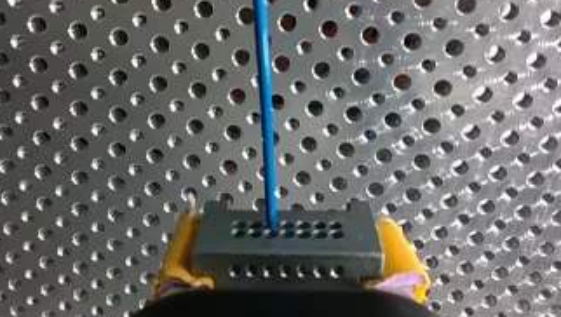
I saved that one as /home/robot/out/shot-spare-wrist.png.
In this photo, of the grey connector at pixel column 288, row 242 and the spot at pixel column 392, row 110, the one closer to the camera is the grey connector at pixel column 288, row 242.
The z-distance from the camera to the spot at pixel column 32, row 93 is 271 millimeters.
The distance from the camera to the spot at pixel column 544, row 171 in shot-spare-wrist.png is 275 millimeters.
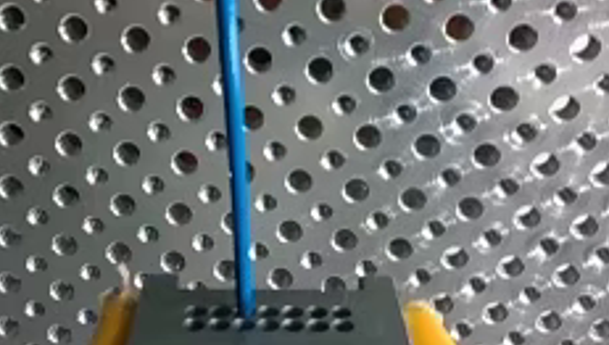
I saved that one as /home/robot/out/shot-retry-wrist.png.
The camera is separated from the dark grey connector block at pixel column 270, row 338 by 114 millimeters.
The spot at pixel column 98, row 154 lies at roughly 271 millimeters from the camera.
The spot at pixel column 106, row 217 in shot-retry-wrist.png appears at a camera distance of 281 millimeters.
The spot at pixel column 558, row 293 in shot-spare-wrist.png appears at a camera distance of 305 millimeters.
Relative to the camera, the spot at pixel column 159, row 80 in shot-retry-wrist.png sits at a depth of 262 millimeters.
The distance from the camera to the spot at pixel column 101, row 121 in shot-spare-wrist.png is 275 millimeters.
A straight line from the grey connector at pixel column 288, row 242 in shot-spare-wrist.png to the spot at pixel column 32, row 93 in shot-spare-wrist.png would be 208 millimeters long.
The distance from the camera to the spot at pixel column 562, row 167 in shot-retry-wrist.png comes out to 273 millimeters.
